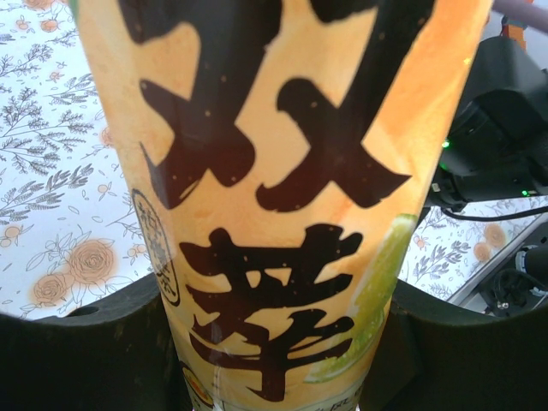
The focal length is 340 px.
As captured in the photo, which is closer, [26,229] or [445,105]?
[445,105]

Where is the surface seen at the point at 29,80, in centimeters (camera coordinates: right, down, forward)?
(-26.8, -13.9, 36.9)

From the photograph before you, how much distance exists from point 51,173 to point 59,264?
0.316 ft

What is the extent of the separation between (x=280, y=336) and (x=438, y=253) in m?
0.447

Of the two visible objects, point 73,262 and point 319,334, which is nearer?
point 319,334

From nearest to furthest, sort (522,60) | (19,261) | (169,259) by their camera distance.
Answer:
(169,259)
(522,60)
(19,261)

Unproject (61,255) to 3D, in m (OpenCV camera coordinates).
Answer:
(-0.206, 0.048, 0.326)

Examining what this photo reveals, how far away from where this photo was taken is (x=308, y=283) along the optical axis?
0.208 feet

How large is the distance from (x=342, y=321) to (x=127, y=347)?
4.4cm

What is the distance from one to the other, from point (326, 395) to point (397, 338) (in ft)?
0.083

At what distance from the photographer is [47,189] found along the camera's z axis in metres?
0.341

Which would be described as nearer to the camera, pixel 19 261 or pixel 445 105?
pixel 445 105

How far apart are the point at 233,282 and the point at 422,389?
43mm

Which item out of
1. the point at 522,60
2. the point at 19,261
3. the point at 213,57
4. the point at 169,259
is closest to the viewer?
the point at 213,57

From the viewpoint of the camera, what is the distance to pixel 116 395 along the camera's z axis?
0.062m

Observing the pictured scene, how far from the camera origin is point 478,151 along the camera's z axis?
0.196 m

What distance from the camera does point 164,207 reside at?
0.192ft

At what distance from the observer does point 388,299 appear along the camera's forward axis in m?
0.077

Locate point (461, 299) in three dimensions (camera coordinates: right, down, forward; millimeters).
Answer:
(255, 124, 444)

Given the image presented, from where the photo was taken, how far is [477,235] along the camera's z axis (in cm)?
48.4

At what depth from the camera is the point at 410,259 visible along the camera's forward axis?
1.438 feet

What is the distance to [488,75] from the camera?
0.170 m

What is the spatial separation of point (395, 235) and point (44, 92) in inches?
17.01
